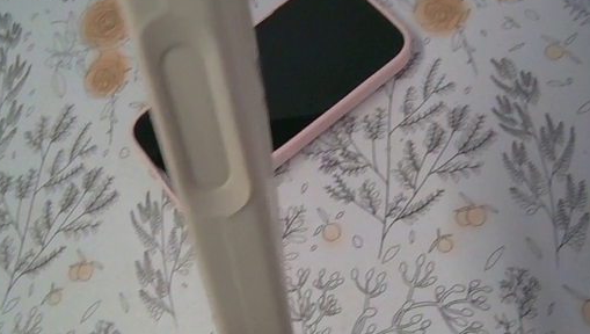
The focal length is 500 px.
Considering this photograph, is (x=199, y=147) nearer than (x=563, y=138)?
Yes

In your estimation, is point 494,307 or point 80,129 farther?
point 80,129

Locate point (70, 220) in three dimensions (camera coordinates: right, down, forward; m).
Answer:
(-0.124, 0.030, 0.282)

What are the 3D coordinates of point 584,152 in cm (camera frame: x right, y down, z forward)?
(14.0, -0.7, 23.1)

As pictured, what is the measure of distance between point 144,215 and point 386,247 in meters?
0.131

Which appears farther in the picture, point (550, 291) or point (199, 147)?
point (550, 291)

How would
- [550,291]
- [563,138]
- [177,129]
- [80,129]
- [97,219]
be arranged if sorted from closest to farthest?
[177,129] < [550,291] < [563,138] < [97,219] < [80,129]

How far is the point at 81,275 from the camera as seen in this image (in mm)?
268

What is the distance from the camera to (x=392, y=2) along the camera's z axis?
28.9cm

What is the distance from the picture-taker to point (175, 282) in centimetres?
25.4

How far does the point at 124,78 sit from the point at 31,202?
0.090 metres

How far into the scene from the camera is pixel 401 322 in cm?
22.1

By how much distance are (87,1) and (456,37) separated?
0.775 ft

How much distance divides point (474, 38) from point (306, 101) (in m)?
0.097

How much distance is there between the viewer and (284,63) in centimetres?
27.6

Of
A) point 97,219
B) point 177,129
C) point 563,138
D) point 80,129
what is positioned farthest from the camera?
point 80,129

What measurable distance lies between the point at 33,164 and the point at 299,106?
0.536 ft

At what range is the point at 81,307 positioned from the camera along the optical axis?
26.0 centimetres

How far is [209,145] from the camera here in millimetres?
67

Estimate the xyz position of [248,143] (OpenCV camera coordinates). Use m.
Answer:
(-0.006, -0.003, 0.067)

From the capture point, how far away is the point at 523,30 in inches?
10.37

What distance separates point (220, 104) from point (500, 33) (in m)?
0.242

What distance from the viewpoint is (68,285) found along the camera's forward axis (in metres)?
0.267
